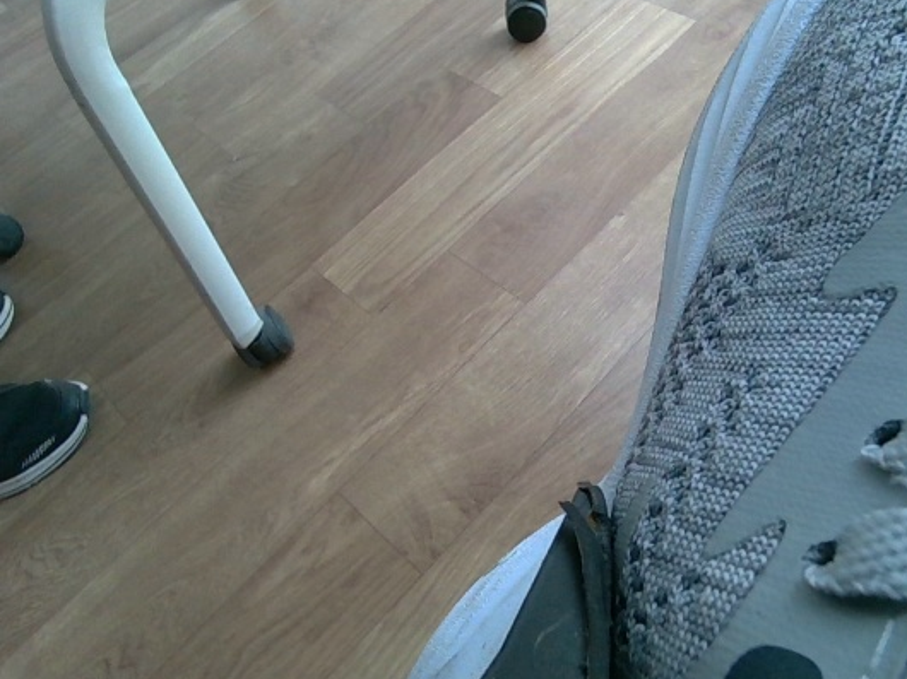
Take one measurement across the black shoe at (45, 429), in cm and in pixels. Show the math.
Physical size ≈ 9.5 cm
Endpoints: (45, 380), (45, 478)
Size in the image = 478 − 380 = 98 px
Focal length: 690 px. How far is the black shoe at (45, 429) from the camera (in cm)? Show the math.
Distance from the camera = focal length × physical size / size in the image = 690 × 9.5 / 98 = 66.9 cm
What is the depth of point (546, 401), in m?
0.628
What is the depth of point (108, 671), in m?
0.566
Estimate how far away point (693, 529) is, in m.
0.073
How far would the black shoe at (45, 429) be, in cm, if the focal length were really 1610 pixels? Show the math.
Distance from the camera = focal length × physical size / size in the image = 1610 × 9.5 / 98 = 156.1 cm
